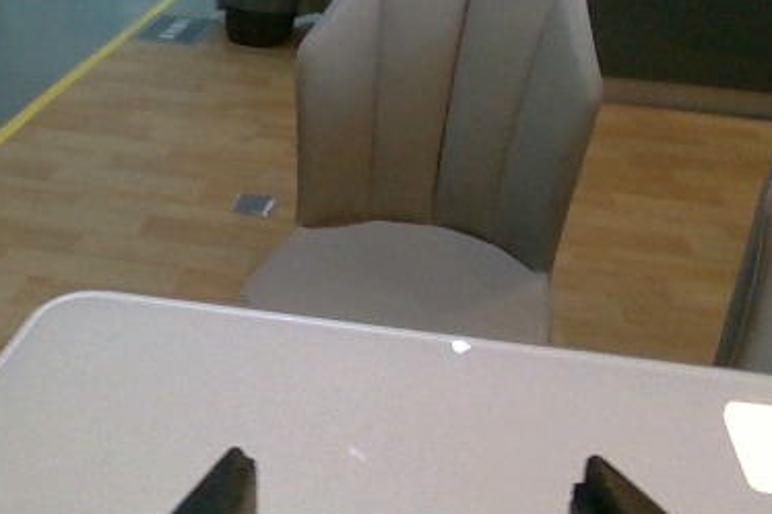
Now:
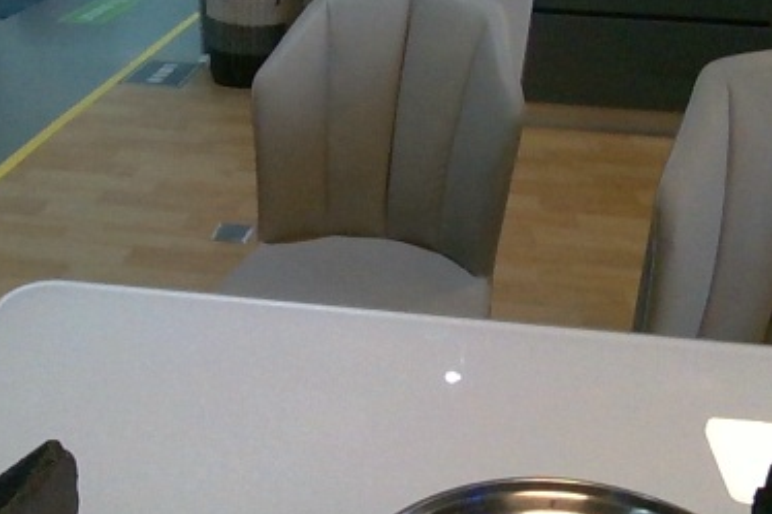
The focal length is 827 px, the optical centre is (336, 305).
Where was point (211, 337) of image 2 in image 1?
[288, 366]
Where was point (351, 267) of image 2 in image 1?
[399, 256]
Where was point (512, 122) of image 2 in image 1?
[587, 103]
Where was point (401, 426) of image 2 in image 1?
[528, 491]
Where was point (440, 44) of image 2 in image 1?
[507, 14]
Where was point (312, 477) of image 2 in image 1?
out of view
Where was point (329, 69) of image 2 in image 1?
[381, 37]
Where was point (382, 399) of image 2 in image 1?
[501, 454]
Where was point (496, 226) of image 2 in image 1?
[560, 217]
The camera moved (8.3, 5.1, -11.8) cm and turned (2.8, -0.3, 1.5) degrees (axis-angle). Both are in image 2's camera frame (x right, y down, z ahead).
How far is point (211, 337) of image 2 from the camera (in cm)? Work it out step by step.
In image 1: (288, 366)
Lens distortion: small
Without the rotation = (288, 366) rotated by (-2.8, 0.3, -1.5) degrees = (294, 408)
Disparity in x = 294 - 211 = 83 px
Pixels from centre = 294 - 336 = -42 px
Depth = (focal length × move right - pixels from centre × move ahead) / disparity = (827 × 8.3 - (-42) × (-11.8)) / 83 = (6864.1 - 495.6) / 83 = 6368.5 / 83 = 76.7 cm
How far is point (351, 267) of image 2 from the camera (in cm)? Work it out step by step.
In image 1: (399, 256)
Lens distortion: small
Without the rotation = (399, 256) rotated by (-2.8, 0.3, -1.5) degrees = (402, 295)
Disparity in x = 402 - 351 = 51 px
Pixels from centre = 402 - 336 = 66 px
Depth = (focal length × move right - pixels from centre × move ahead) / disparity = (827 × 8.3 - 66 × (-11.8)) / 51 = (6864.1 - (-778.8)) / 51 = 7642.9 / 51 = 149.9 cm
